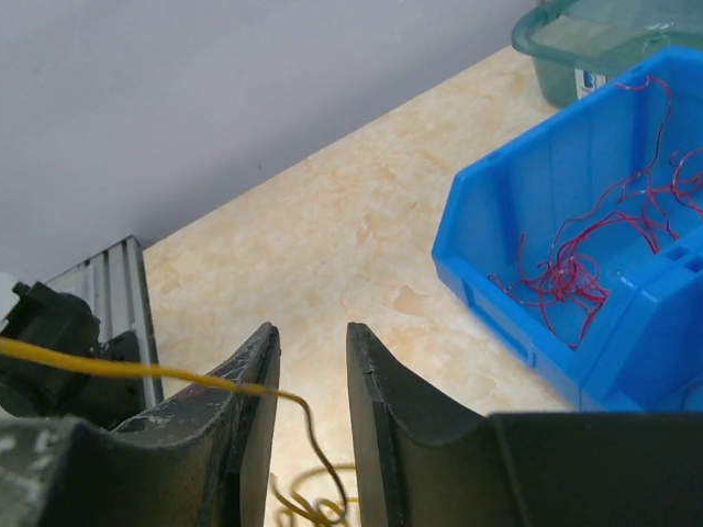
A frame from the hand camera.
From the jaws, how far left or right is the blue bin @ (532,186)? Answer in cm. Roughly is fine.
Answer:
16 cm right or so.
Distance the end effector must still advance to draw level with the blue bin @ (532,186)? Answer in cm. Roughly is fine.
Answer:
20 cm from the fingertips.
